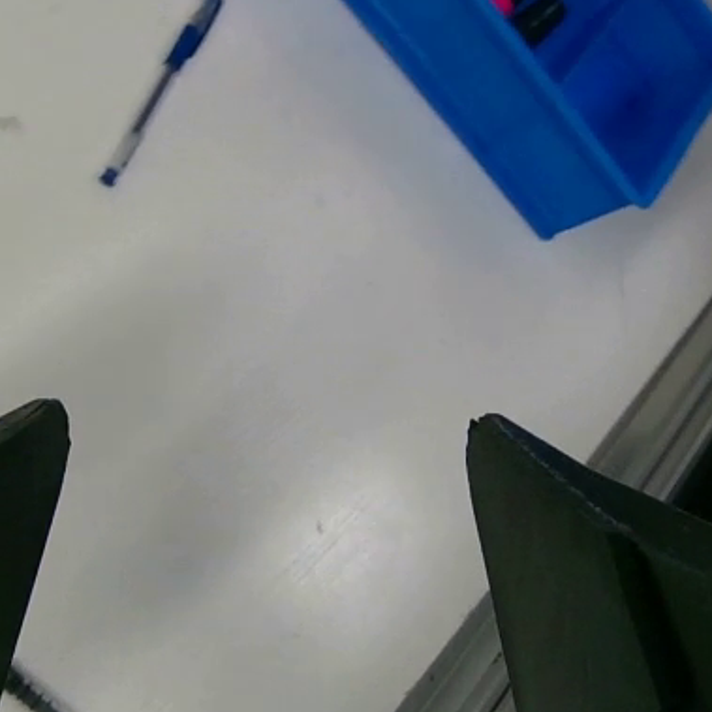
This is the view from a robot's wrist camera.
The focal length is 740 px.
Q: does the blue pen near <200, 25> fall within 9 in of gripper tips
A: no
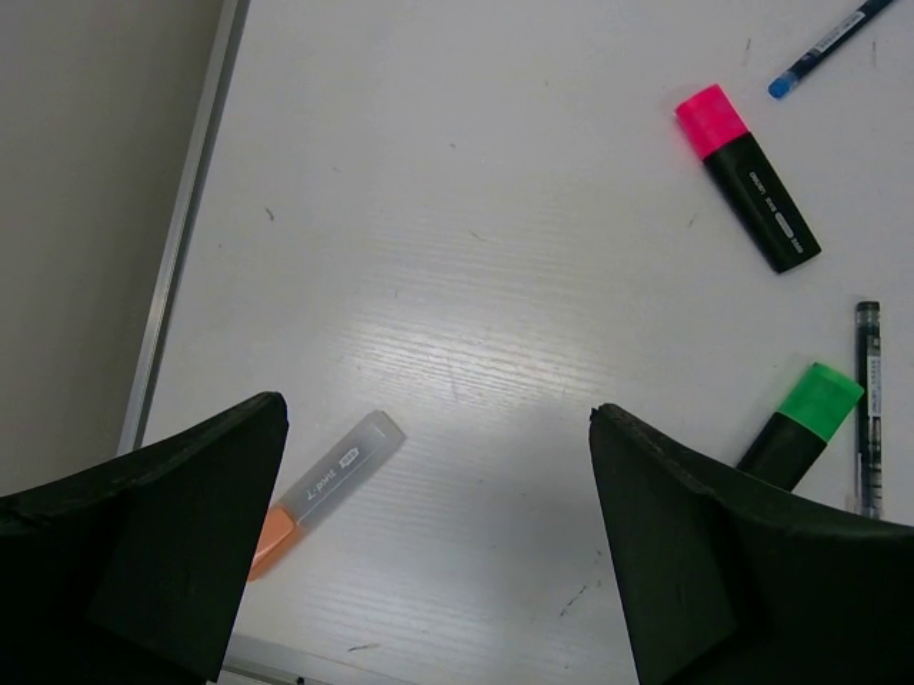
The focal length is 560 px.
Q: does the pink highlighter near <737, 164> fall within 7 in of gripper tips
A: no
